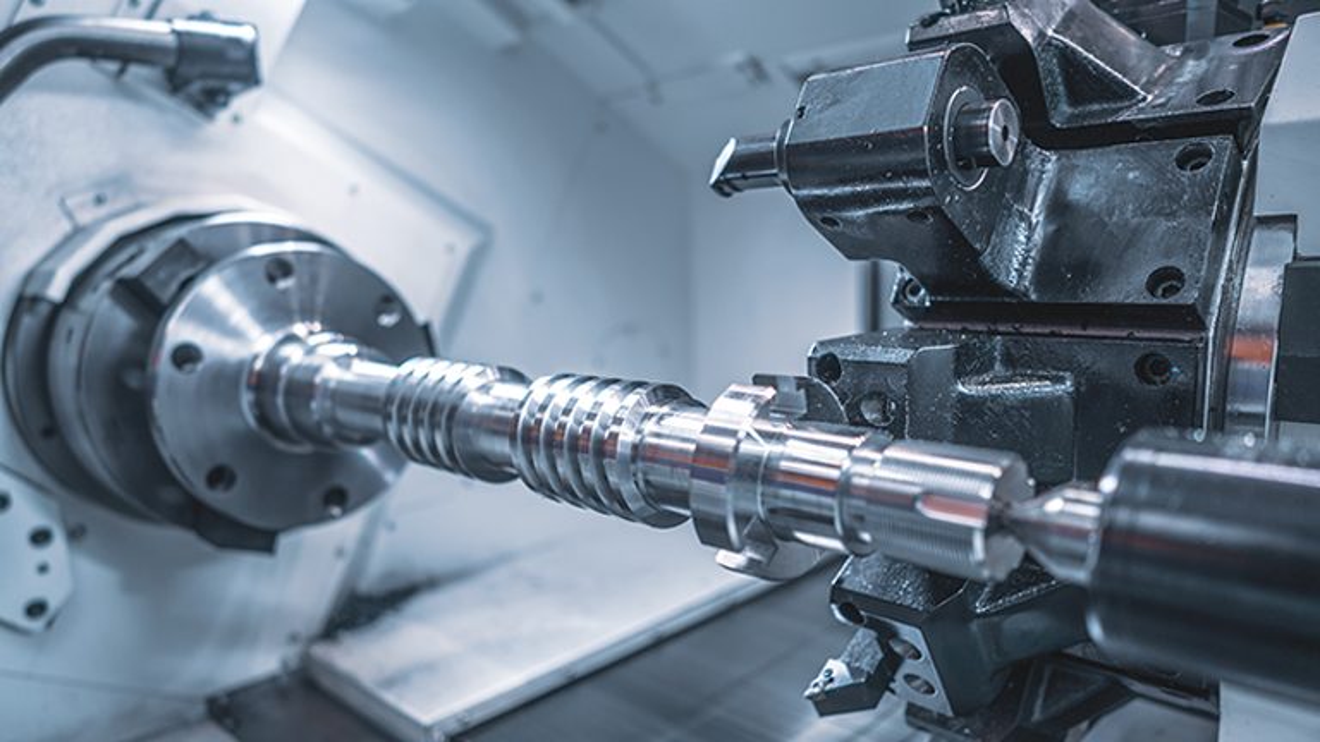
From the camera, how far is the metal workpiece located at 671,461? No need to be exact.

about 17 inches

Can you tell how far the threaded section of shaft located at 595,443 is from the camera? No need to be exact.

about 19 inches

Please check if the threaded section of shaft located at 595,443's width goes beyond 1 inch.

yes

